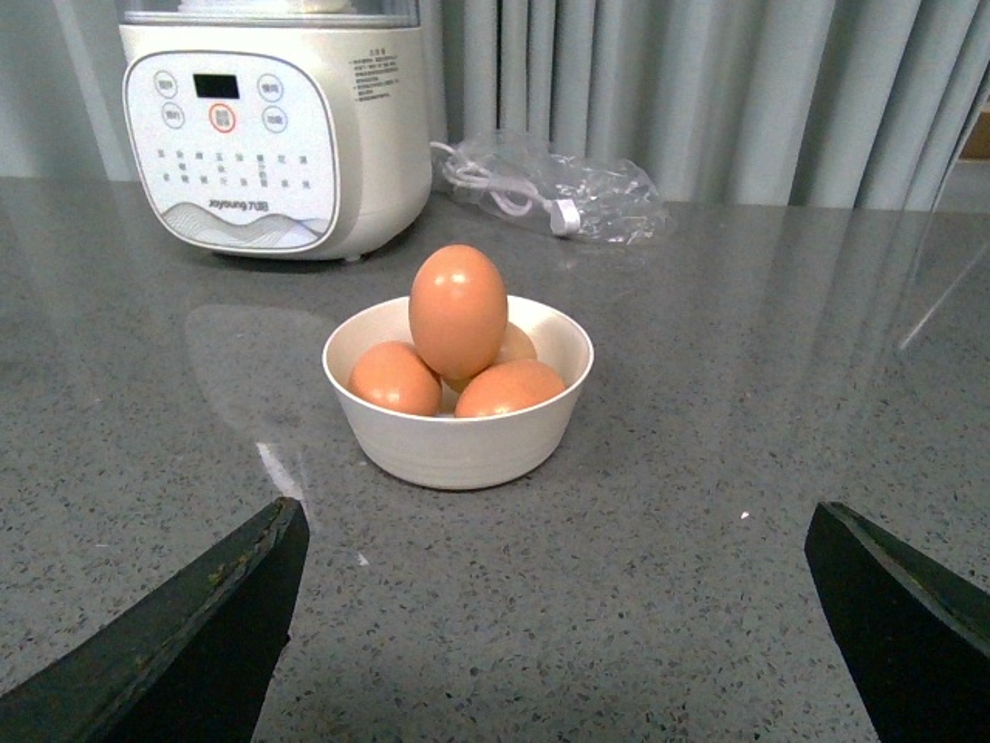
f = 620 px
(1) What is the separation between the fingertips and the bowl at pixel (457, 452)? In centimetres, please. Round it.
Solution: 14 centimetres
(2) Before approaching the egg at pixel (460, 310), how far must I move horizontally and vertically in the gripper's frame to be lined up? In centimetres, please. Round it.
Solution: left by 2 centimetres, down by 3 centimetres
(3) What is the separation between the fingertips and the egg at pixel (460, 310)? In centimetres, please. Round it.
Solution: 16 centimetres
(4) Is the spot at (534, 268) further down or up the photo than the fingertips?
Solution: up
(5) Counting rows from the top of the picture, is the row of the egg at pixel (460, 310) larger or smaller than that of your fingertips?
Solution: smaller
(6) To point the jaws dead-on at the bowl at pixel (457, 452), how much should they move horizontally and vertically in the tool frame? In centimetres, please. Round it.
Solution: left by 2 centimetres, down by 7 centimetres
